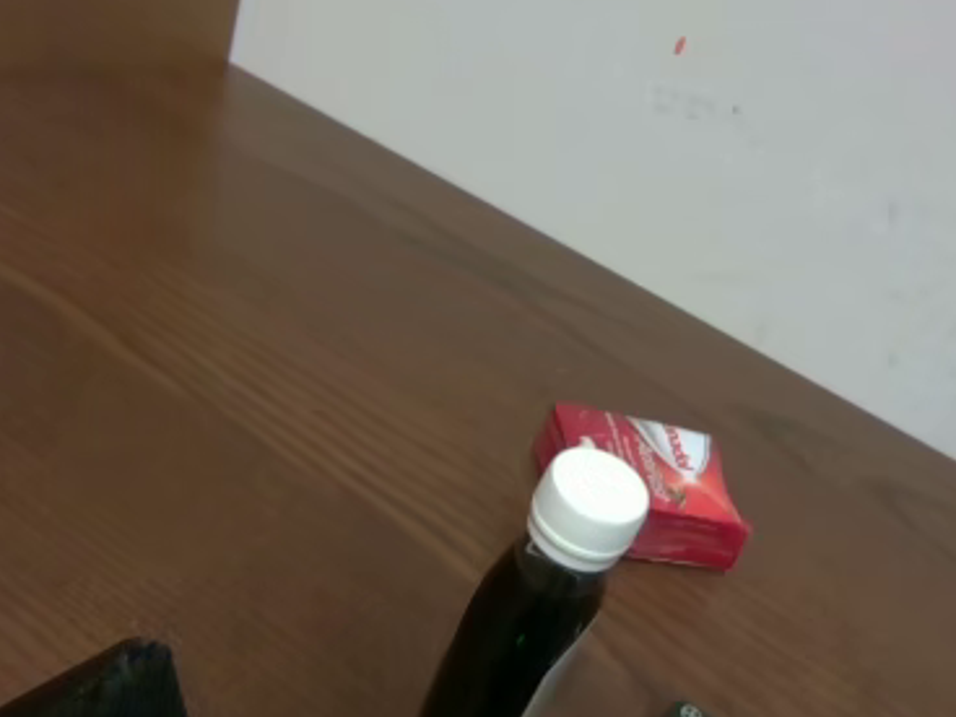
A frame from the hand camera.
Is the part of the red box at (697, 531) lost if only the left half of the frame is kept?

yes

From which side should air be blown at the red box at (697, 531) to move it away from the photo's middle, left or right?

left

